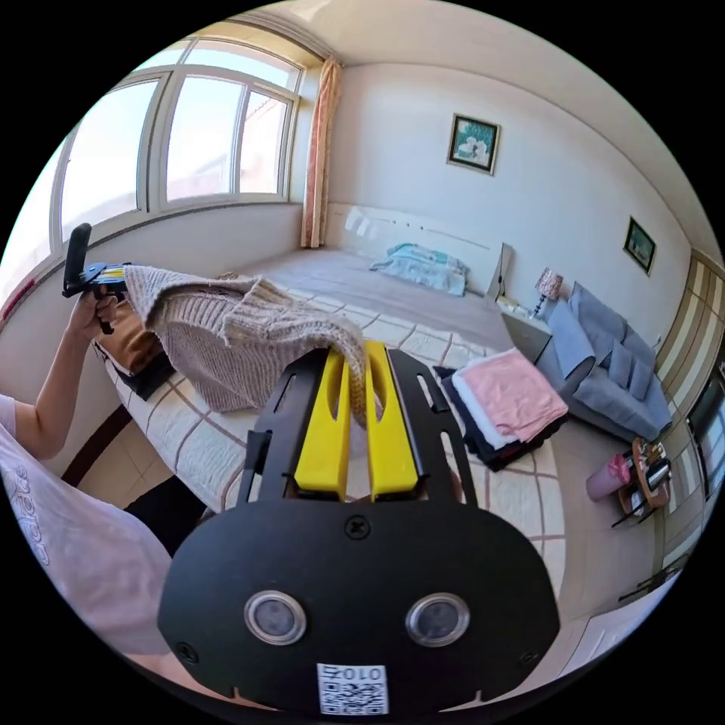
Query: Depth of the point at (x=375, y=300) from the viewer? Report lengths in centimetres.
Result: around 112.0 centimetres
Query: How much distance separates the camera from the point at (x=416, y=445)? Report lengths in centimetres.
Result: around 7.0 centimetres
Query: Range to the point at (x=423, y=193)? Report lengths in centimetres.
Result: around 151.6 centimetres
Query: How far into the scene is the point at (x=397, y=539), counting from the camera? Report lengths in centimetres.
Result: around 4.2 centimetres
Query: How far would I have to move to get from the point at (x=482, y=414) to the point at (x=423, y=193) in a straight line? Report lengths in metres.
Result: around 2.055 metres
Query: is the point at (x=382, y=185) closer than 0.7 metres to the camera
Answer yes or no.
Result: no
